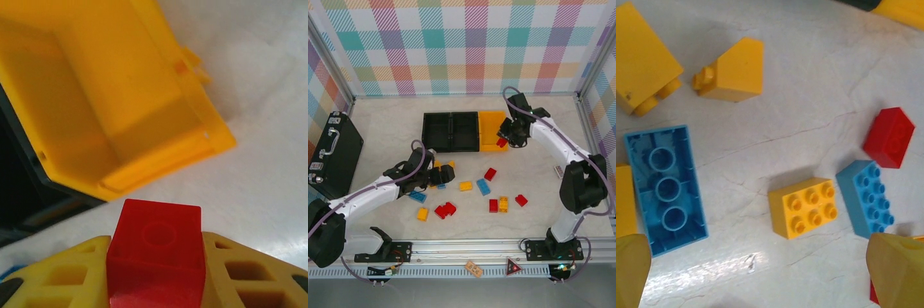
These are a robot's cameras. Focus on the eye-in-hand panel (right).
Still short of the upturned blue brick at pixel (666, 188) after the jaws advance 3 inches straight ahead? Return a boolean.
false
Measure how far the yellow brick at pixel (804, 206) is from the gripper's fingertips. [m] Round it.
The Euclidean distance from the gripper fingertips to the yellow brick at pixel (804, 206) is 0.10 metres.
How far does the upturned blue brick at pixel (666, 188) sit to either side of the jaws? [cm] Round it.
Compared with the fingertips, the upturned blue brick at pixel (666, 188) sits off to the side by 5 centimetres to the left.
